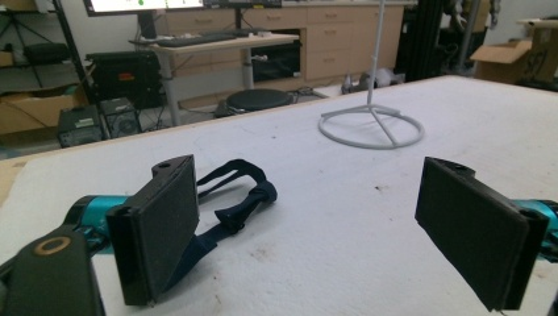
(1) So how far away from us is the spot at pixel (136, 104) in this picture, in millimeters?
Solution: 2536
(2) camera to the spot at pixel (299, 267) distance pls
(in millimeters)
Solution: 183
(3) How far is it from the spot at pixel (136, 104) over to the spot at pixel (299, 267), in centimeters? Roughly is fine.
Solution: 274
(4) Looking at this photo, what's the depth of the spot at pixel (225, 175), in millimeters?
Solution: 282
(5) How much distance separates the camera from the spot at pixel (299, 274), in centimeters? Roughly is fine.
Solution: 18
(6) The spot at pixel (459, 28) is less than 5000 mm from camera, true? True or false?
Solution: True.
